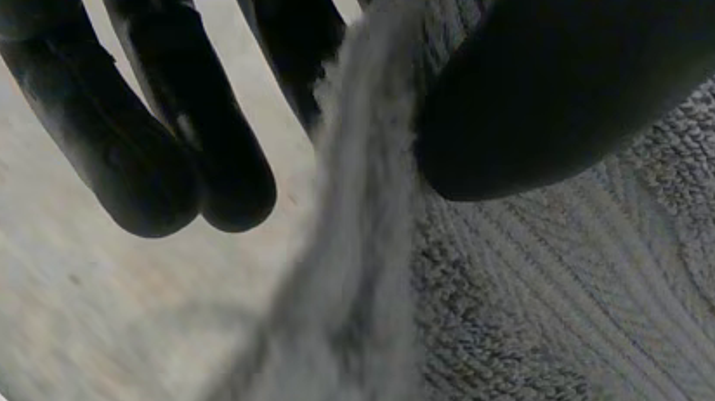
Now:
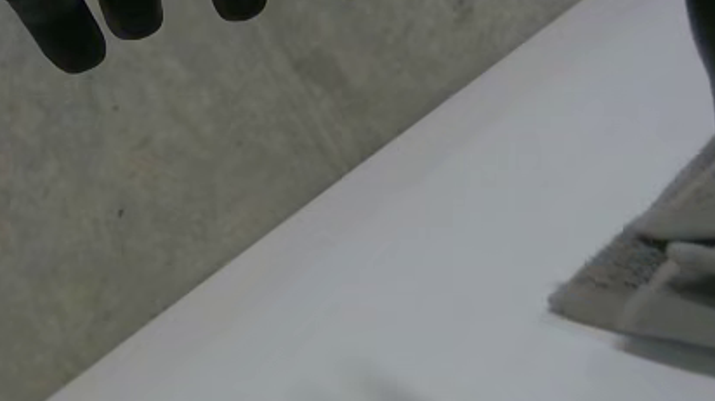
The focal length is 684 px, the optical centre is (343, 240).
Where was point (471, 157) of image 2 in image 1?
out of view
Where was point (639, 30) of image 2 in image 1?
out of view
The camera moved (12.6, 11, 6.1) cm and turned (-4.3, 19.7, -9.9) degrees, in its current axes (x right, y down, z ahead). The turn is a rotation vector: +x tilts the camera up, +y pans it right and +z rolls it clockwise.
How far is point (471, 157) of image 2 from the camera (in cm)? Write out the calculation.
Match in image 1: out of view, so can't triangulate
Depth ≈ 52.8 cm
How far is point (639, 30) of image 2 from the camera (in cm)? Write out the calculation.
Match in image 1: out of view, so can't triangulate
Depth ≈ 56.6 cm
